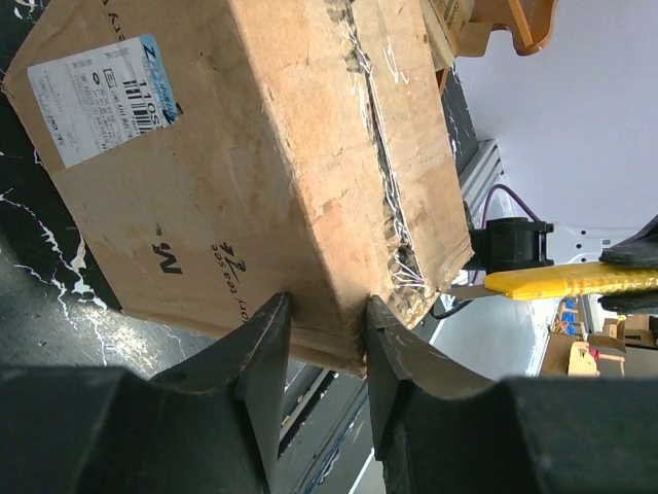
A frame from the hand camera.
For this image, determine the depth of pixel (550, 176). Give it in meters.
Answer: 0.826 meters
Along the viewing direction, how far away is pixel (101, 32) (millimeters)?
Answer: 144 millimeters
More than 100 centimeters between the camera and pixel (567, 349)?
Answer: yes
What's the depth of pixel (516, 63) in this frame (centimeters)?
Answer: 68.0 centimeters
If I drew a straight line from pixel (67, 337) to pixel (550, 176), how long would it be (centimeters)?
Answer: 87.3 centimeters
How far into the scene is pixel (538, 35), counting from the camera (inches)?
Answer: 18.8 inches
